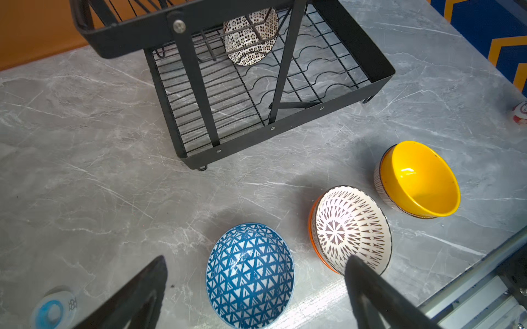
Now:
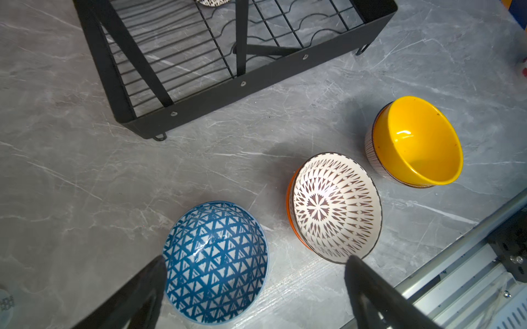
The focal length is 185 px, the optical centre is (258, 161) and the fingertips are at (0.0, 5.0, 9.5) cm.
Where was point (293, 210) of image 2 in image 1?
[316, 233]
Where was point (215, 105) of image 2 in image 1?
[249, 144]
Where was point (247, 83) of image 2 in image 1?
[275, 128]
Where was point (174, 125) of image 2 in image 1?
[216, 159]
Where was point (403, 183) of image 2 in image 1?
[409, 214]
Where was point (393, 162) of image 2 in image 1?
[399, 195]
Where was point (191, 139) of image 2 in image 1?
[226, 169]
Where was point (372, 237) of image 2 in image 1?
[383, 259]
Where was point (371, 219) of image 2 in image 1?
[382, 244]
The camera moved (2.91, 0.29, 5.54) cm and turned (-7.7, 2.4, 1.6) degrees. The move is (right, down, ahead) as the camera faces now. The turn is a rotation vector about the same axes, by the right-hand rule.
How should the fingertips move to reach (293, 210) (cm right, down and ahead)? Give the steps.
In image 1: (316, 233)
Lens distortion: small
Without the rotation = (316, 233) rotated by (7.7, -2.4, -1.6) degrees = (307, 204)
Disparity in x = 307 - 293 = 14 px
Pixels from centre = 307 - 258 = 49 px
Depth = (focal length × move right - pixels from centre × move ahead) / disparity = (185 × 2.91 - 49 × 5.54) / 14 = (538.35 - 271.46) / 14 = 266.89 / 14 = 19.1 cm
Right of the camera ≈ 3.7 cm
Down from the camera ≈ 4.8 cm
Offset = (right, down, depth) - fingertips = (3.7, 4.8, 19.1) - (0.0, 5.0, 9.5) = (3.7, -0.2, 9.6) cm
Between the fingers? no
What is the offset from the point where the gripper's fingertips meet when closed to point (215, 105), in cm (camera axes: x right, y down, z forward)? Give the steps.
In image 1: (249, 144)
Lens distortion: small
Without the rotation = (249, 144) rotated by (7.7, -2.4, -1.6) degrees = (240, 119)
Disparity in x = 240 - 215 = 25 px
Pixels from centre = 240 - 258 = -18 px
Depth = (focal length × move right - pixels from centre × move ahead) / disparity = (185 × 2.91 - (-18) × 5.54) / 25 = (538.35 - (-99.72)) / 25 = 638.07 / 25 = 25.5 cm
Right of the camera ≈ -5.9 cm
Down from the camera ≈ -7.2 cm
Offset = (right, down, depth) - fingertips = (-5.9, -7.2, 25.5) - (0.0, 5.0, 9.5) = (-5.9, -12.2, 16.0) cm
Between the fingers? no
